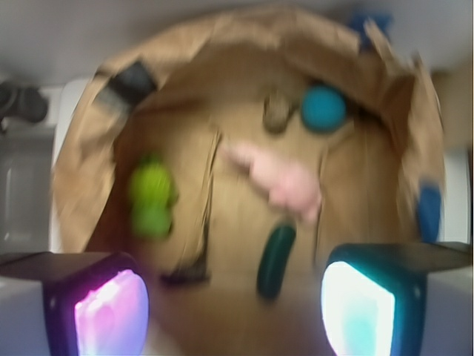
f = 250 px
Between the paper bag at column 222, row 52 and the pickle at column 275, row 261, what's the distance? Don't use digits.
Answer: Eighteen centimetres
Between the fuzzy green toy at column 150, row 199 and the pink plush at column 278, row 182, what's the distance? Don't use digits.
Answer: Eleven centimetres
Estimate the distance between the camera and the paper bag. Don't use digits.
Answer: Nineteen centimetres
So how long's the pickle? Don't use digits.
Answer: Seven centimetres
